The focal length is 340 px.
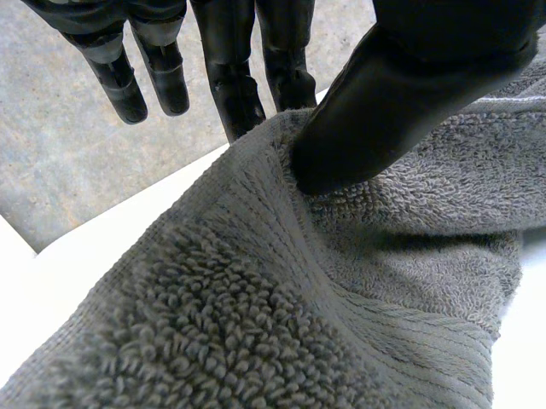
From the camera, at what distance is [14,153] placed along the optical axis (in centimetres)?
58.1

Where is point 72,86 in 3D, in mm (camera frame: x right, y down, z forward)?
(-355, -214, 587)

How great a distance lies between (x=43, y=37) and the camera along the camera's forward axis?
0.553 m

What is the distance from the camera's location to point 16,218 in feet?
1.994

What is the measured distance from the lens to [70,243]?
58.2 cm

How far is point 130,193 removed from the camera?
0.672 metres

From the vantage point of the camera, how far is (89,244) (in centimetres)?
53.1

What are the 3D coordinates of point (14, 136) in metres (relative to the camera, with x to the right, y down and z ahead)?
(-0.450, -0.123, 0.575)

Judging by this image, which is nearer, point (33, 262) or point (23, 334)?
point (23, 334)

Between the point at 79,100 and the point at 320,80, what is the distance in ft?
1.619

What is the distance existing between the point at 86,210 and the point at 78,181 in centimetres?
5.8

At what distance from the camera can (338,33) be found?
0.746 metres

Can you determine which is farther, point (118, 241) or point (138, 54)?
point (138, 54)

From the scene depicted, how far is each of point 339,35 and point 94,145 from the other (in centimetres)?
57.0

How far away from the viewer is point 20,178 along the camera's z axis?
595 mm

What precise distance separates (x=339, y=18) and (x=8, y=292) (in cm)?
80.2

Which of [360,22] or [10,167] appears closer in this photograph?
[10,167]
